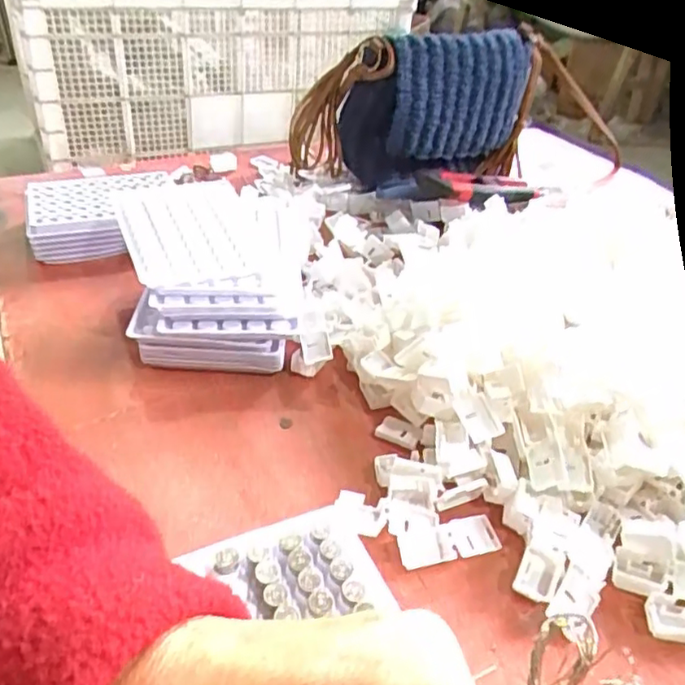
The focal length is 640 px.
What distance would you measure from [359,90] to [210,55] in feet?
3.741

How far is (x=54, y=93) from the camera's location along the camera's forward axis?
1.423m

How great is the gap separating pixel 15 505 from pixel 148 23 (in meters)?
1.438

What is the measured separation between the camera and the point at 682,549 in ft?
1.053

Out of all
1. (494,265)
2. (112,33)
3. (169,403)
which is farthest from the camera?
(112,33)

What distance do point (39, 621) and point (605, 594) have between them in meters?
0.269

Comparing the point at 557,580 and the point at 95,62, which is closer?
the point at 557,580

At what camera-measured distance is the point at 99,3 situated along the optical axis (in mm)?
1272

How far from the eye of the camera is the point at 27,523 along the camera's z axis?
0.502 ft

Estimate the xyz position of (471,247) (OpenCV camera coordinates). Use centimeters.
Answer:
(9.8, -7.2, 48.2)

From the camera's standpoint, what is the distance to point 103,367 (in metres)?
0.429

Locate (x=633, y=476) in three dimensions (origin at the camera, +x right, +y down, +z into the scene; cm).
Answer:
(15.9, 7.3, 34.7)

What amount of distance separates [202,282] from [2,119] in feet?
6.742

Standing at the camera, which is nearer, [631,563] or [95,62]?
[631,563]

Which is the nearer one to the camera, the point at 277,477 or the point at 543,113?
the point at 277,477

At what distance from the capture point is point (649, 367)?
19.67 inches

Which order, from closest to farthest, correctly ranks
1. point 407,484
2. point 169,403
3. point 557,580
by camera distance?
point 557,580 < point 407,484 < point 169,403

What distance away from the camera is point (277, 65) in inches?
74.72

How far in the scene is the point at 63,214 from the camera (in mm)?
510

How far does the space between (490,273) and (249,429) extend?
0.732 ft

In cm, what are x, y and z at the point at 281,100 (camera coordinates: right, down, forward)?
(-15.3, -60.4, 158.8)

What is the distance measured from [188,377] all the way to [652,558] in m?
0.292

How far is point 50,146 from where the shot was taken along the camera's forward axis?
5.046 feet
